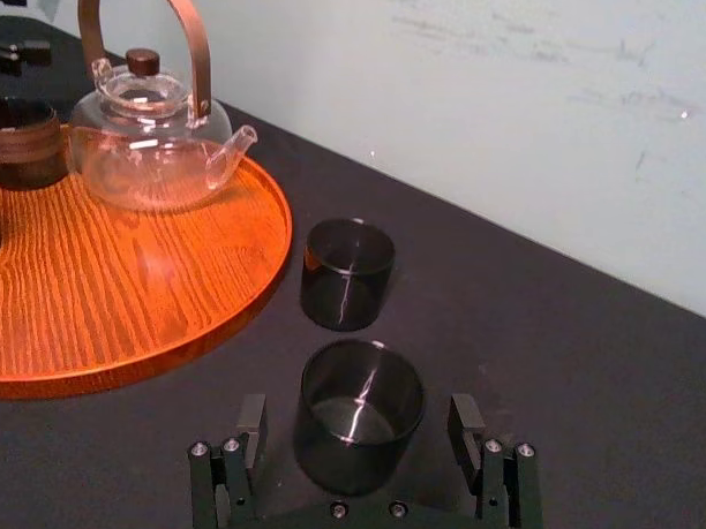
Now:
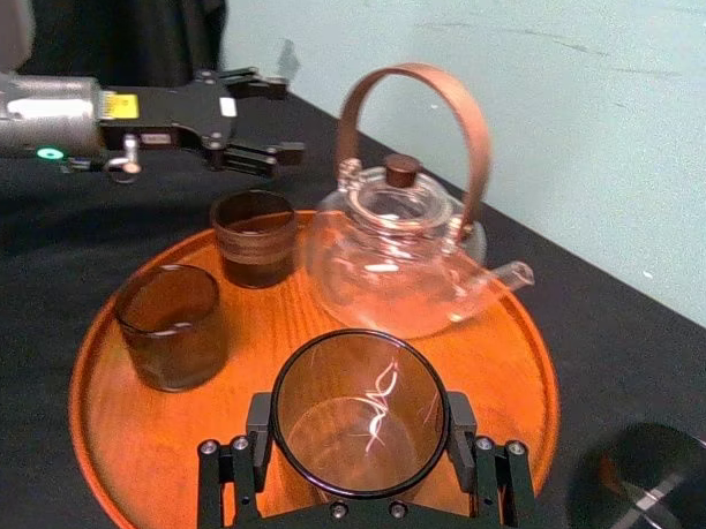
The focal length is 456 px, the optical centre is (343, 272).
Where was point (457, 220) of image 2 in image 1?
[191, 96]
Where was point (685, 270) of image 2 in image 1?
[393, 144]
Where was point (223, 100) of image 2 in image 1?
out of view
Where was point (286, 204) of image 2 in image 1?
[45, 106]
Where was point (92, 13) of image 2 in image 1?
out of view
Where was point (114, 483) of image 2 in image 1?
out of view
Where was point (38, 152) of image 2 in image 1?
out of view
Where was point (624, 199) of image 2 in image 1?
[347, 95]
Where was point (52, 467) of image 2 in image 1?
out of view
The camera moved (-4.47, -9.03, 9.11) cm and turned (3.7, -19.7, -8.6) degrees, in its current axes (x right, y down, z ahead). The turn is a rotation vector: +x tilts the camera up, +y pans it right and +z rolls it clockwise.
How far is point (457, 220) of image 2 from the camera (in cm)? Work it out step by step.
Same point in image 1: (191, 96)
Lens distortion: small
Corrected for the turn = (191, 96) rotated by (-3.7, 19.7, 8.6) degrees = (378, 128)
Parallax in y = 128 - 220 = -92 px
Pixels from centre = 128 - 272 = -144 px
Depth = (focal length × move down - pixels from centre × move ahead) / parallax = (456 × (-9.03) - (-144) × 9.11) / (-92) = (-4117.68 - (-1311.84)) / (-92) = -2805.84 / (-92) = 30.5 cm
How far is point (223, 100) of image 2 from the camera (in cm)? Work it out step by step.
Same point in image 1: out of view, so can't triangulate
Estimated depth ≈ 36.4 cm
